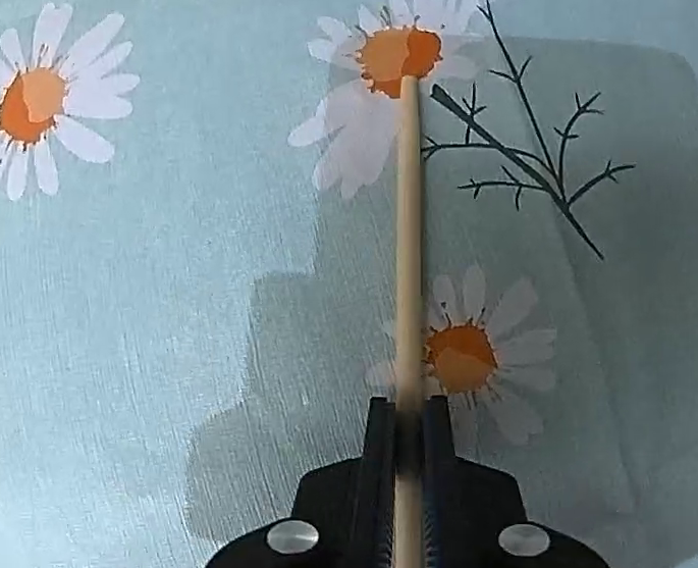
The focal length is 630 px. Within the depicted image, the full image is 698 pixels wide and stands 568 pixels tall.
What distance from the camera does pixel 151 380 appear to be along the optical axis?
0.13m

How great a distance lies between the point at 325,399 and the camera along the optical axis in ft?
0.43

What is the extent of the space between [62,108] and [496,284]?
0.12 m

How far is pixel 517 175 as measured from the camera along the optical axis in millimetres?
142

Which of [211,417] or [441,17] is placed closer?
[211,417]

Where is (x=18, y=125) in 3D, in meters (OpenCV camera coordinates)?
(-0.090, -0.041, 0.149)

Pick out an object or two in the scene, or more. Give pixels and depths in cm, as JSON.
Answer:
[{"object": "daisy tablecloth", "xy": [83, 272], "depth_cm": 14.0}, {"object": "pale wooden chopstick", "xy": [406, 211], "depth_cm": 14.0}]

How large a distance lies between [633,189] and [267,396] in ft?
0.32

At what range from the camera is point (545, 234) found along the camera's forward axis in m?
0.14

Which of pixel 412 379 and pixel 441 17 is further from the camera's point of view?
pixel 441 17

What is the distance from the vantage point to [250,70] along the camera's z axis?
150 millimetres

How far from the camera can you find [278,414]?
13.2 cm

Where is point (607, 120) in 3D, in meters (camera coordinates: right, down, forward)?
(0.065, -0.041, 0.145)

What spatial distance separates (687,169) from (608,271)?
3.7 centimetres

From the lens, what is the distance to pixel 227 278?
5.47 inches

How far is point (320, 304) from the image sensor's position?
0.14 m

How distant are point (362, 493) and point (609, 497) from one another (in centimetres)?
6.6
